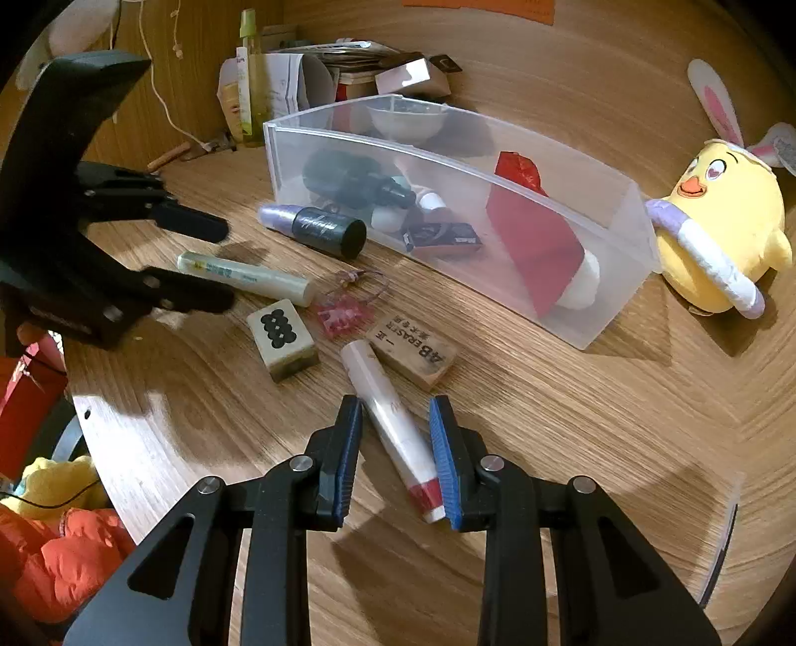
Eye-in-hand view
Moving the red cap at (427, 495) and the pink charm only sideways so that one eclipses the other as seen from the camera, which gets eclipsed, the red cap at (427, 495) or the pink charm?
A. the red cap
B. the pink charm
B.
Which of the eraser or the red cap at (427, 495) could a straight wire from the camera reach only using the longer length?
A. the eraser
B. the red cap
A.
